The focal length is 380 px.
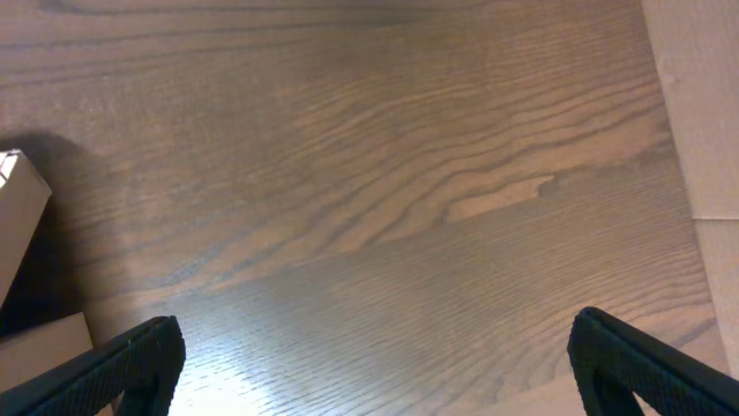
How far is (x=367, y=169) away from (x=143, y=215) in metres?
0.191

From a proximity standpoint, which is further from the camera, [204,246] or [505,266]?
[505,266]

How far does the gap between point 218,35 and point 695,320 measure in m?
0.562

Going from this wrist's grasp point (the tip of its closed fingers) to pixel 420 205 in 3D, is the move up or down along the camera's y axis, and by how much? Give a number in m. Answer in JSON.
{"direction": "up", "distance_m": 0.036}

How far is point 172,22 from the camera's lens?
1.022ft

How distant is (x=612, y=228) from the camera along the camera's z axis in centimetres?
38.7

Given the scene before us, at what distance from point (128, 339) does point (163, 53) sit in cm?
30.6

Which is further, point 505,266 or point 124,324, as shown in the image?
point 505,266

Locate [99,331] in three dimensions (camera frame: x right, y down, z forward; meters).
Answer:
(-0.213, 0.100, 0.296)

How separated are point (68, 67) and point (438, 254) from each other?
0.347m

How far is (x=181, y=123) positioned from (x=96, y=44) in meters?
0.090

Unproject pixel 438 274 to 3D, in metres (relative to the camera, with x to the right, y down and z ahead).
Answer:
(0.067, 0.063, 0.350)

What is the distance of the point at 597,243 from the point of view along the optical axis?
383mm

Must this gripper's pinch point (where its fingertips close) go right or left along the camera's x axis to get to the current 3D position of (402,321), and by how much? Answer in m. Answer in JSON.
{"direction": "right", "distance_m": 0.033}

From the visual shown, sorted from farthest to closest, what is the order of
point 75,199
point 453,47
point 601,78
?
1. point 601,78
2. point 453,47
3. point 75,199

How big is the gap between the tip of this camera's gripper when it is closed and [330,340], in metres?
0.251

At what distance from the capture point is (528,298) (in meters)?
0.367

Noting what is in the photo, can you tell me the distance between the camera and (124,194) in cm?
30.2

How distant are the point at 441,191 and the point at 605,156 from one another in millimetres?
186

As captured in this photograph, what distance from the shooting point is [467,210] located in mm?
357

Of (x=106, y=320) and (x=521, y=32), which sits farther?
(x=521, y=32)

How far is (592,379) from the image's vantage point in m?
0.082

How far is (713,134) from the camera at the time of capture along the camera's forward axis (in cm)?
37.5

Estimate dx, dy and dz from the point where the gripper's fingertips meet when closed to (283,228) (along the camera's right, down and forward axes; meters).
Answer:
(-0.071, -0.016, 0.230)

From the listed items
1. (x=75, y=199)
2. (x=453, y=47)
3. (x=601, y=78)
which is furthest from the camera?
(x=601, y=78)

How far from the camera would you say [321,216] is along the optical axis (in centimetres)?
33.1

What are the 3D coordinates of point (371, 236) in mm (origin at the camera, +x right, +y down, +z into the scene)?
(5, 27, 339)
